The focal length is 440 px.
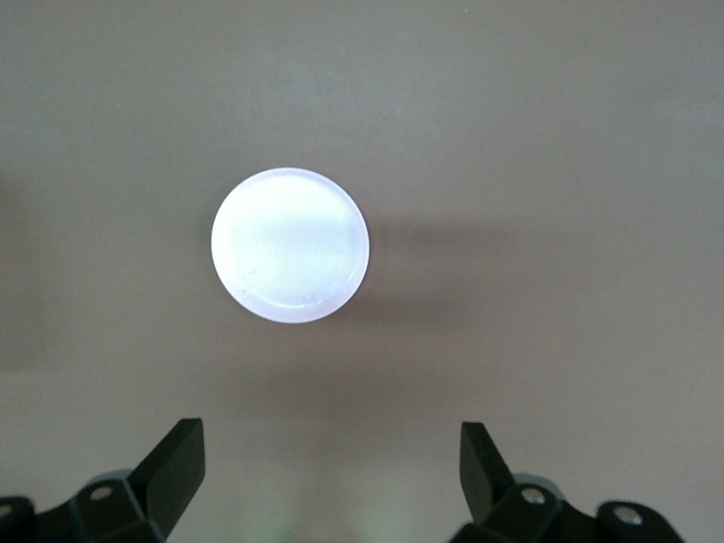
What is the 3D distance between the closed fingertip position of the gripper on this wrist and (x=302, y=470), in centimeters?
49.9

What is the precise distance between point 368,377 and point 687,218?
0.440 meters

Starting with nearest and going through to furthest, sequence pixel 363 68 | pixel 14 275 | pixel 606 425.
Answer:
pixel 363 68, pixel 14 275, pixel 606 425

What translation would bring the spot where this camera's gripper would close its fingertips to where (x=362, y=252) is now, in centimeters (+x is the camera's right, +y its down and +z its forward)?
(0.8, -8.4, 35.7)

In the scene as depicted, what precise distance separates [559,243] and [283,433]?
1.430ft

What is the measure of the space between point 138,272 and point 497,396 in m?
0.487

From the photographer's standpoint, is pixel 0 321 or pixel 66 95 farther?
pixel 0 321

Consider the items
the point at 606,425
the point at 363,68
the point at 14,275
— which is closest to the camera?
the point at 363,68

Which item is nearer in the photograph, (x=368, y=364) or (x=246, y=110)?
(x=246, y=110)

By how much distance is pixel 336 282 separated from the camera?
0.539 m

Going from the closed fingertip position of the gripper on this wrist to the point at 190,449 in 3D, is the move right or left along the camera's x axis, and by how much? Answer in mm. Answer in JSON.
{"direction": "left", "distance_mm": 45}

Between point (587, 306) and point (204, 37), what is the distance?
1.812 feet

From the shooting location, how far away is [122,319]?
1.819 ft

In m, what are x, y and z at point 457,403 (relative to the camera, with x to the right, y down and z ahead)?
(0.124, 0.173, 0.583)

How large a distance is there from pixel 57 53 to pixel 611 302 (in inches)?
28.03

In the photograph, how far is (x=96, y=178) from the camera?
0.510 m

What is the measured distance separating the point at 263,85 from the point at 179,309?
29.0 cm

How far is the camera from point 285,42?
1.561 ft

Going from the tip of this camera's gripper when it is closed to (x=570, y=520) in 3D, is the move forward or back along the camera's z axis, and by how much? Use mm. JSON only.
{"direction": "back", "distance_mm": 62}

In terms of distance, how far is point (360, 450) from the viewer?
600mm

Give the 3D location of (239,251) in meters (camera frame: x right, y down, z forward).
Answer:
(-0.152, -0.026, 0.531)

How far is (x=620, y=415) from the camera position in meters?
0.585

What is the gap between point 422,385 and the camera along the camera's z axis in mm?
577

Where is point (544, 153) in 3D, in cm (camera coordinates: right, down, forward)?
(20.9, -14.0, 50.8)

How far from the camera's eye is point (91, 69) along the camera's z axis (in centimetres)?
48.1

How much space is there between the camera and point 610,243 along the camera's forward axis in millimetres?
534

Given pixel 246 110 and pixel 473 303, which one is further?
pixel 473 303
